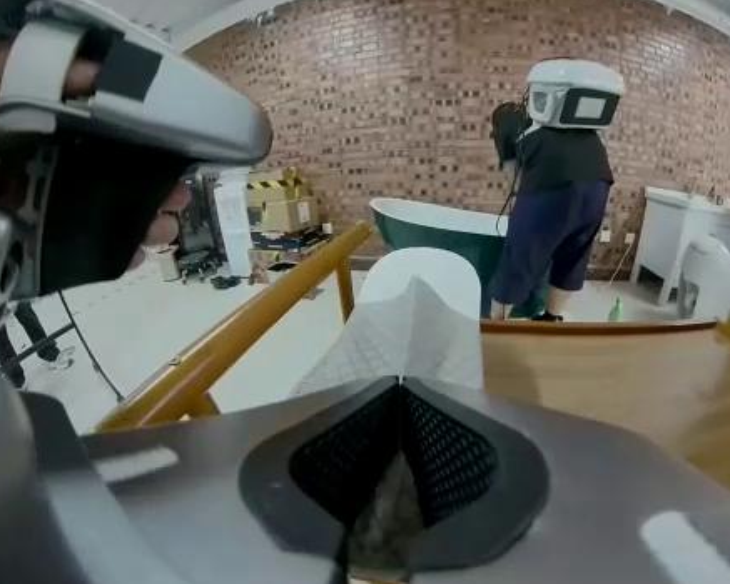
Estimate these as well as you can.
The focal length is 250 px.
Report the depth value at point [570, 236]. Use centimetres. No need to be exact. ~80cm
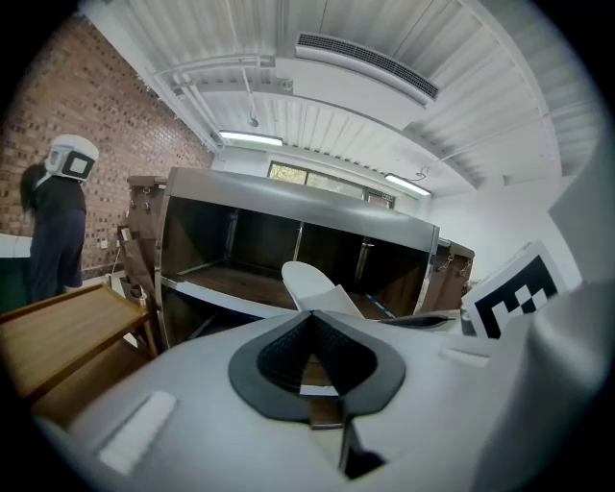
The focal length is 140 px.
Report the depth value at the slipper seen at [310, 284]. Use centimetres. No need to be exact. ~27cm
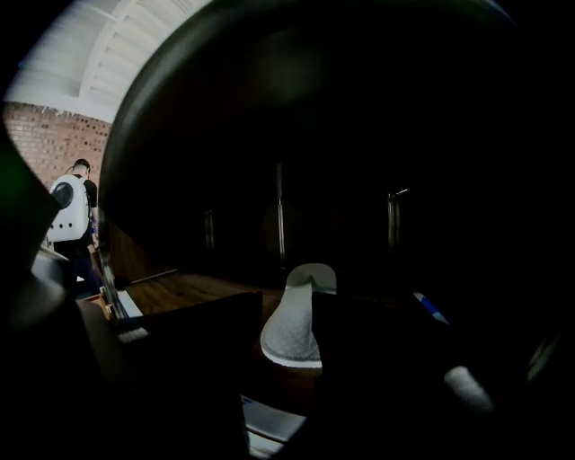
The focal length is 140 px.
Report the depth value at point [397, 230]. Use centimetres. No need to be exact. ~34cm
